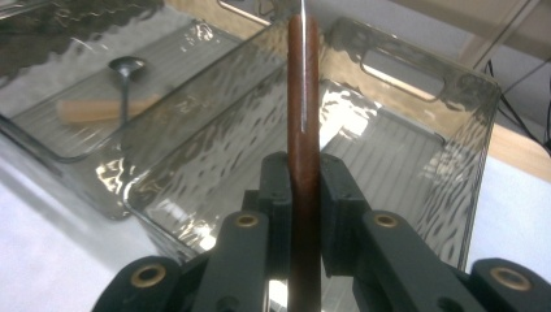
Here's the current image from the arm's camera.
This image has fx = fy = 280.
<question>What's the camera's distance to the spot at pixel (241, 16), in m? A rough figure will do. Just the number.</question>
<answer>0.34</answer>
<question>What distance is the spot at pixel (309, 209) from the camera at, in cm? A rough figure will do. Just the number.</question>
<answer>9</answer>
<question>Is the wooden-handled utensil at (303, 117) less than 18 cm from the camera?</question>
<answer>yes</answer>
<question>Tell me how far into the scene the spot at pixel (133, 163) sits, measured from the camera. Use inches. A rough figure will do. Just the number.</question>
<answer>7</answer>
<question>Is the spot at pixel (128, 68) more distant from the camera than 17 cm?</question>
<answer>yes</answer>
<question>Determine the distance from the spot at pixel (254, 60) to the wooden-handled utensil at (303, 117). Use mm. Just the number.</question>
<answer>177</answer>
